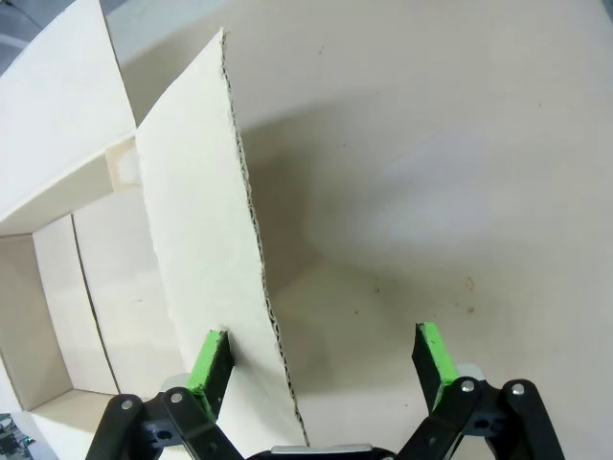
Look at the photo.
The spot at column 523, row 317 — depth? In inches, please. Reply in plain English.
The spot at column 523, row 317 lies at roughly 9.7 inches from the camera.

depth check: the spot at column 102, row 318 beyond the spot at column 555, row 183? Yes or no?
Yes

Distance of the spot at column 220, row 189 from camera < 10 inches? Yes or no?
Yes

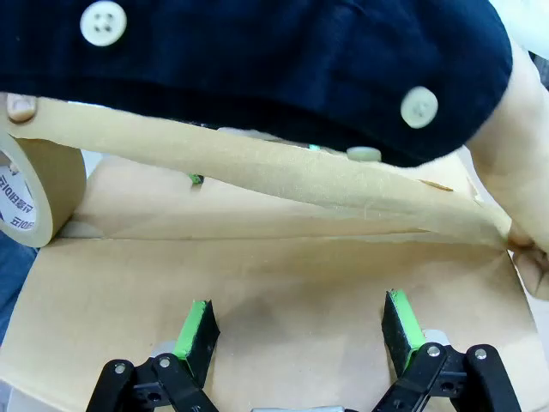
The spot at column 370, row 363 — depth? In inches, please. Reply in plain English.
The spot at column 370, row 363 lies at roughly 5.3 inches from the camera.

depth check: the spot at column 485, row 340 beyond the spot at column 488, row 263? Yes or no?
No

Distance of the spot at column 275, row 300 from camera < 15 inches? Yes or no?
Yes

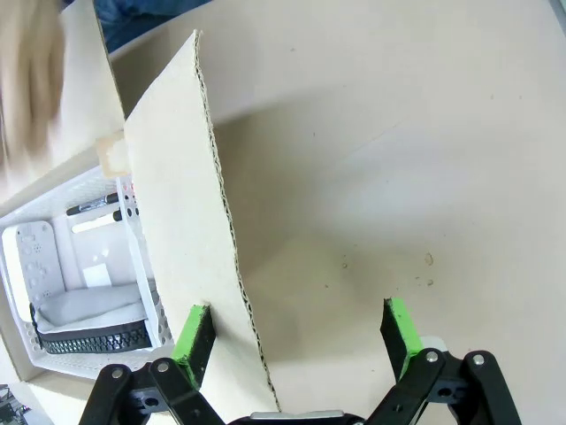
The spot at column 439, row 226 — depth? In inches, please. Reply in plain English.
The spot at column 439, row 226 lies at roughly 10.2 inches from the camera.

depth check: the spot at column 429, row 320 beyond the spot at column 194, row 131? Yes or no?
Yes

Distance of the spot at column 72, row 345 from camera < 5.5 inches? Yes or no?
No

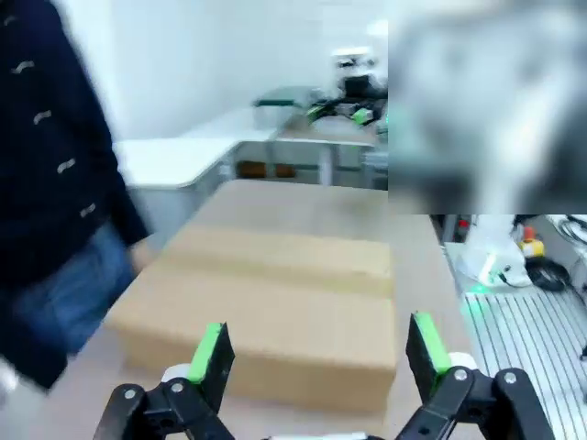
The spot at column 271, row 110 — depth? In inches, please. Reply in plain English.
The spot at column 271, row 110 lies at roughly 76.8 inches from the camera.

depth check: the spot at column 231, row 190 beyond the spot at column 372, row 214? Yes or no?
Yes

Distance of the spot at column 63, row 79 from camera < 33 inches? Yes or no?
Yes

